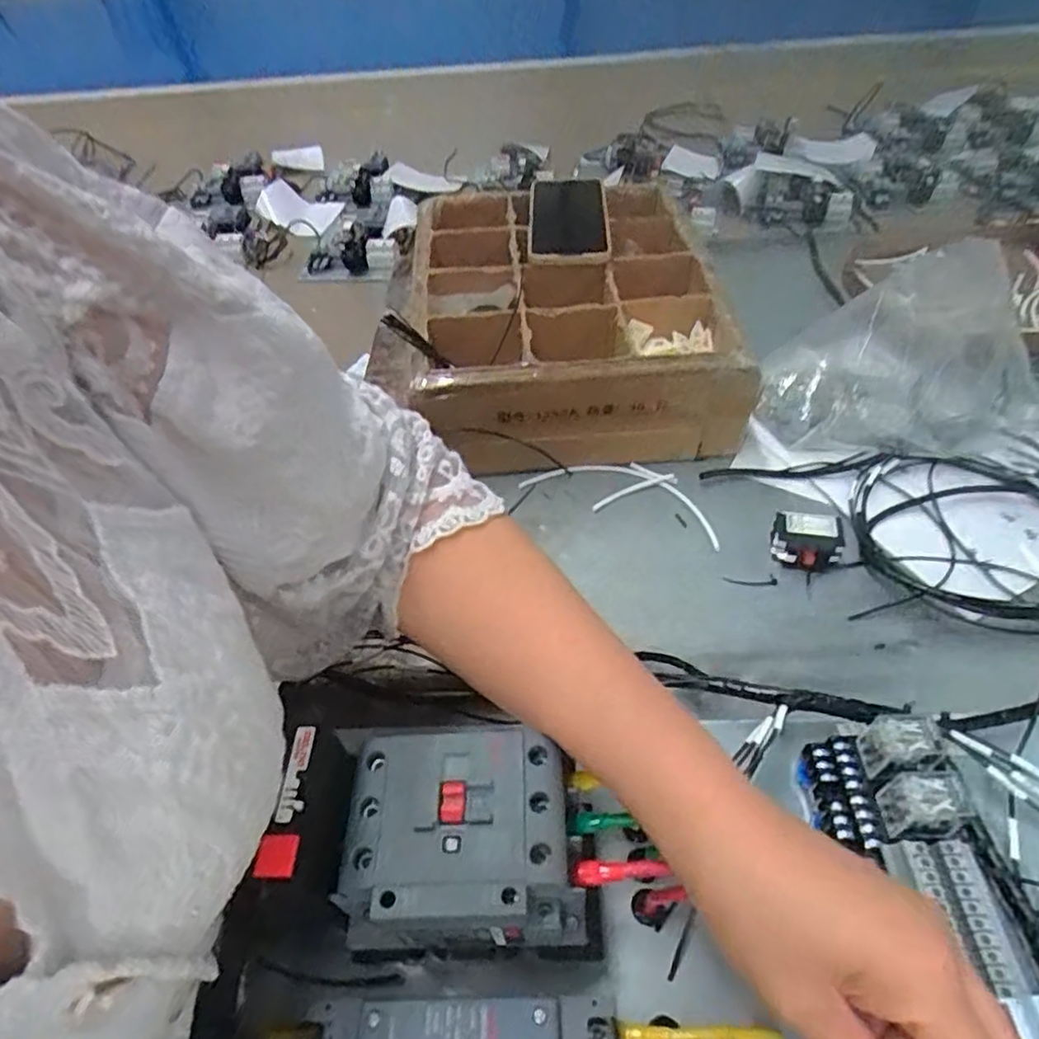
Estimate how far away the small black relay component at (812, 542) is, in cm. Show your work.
Endpoints: (770, 542), (845, 542)
Actual size: about 5.7 cm
Size in the image = 845 - 770 = 75 px
Focal length: about 660 px
Distance from the camera = focal length * actual size / size in the image = 660 * 5.7 / 75 = 50.2 cm
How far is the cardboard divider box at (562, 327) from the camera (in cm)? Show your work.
Endpoints: (367, 369), (759, 369)
Actual size: about 38.4 cm
Size in the image = 759 - 367 = 392 px
Distance from the camera = focal length * actual size / size in the image = 660 * 38.4 / 392 = 64.7 cm
